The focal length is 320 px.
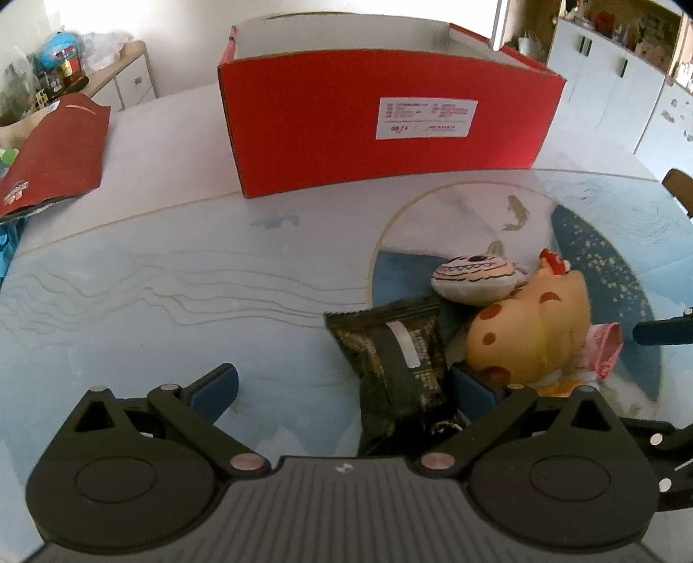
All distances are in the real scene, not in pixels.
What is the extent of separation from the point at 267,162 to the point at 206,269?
85 mm

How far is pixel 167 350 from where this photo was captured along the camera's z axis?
163mm

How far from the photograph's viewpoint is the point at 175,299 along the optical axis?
7.20 inches

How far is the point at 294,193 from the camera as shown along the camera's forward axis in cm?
23.8

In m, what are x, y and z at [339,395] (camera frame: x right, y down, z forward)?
(-0.002, 0.052, 0.153)

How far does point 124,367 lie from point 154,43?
1129mm

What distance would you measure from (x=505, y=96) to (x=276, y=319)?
0.235m

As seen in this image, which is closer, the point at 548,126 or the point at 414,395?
the point at 414,395

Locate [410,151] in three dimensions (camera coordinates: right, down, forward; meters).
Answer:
(0.052, -0.107, 0.233)

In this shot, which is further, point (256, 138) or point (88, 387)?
point (256, 138)

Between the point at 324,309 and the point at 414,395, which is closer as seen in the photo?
the point at 414,395

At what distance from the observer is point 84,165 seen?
264mm

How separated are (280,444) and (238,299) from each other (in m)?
0.087

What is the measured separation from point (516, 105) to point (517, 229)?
0.105 m

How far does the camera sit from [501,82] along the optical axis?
186 mm

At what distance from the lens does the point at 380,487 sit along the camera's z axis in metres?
0.053

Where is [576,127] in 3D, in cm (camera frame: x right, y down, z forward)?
(37.6, -26.0, 37.3)

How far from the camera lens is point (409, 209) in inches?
9.06

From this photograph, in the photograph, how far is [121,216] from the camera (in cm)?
22.9

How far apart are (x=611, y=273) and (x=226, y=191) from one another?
12.88 inches

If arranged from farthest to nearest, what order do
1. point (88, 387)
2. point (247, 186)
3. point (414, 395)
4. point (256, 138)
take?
point (247, 186) > point (256, 138) > point (88, 387) > point (414, 395)

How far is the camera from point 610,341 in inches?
5.40

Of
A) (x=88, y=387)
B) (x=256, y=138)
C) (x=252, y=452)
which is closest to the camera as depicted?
(x=252, y=452)
